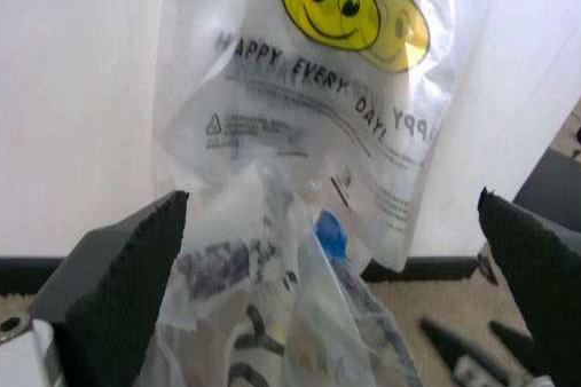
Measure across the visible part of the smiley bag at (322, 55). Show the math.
Actual span ≈ 27.7 cm
Edge pixels: (163, 4), (452, 98)
Span in pixels = sqrt((452 - 163)^2 + (98 - 4)^2) = 304 px
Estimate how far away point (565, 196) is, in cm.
116.7
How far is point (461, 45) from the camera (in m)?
0.352
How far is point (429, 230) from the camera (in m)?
0.714
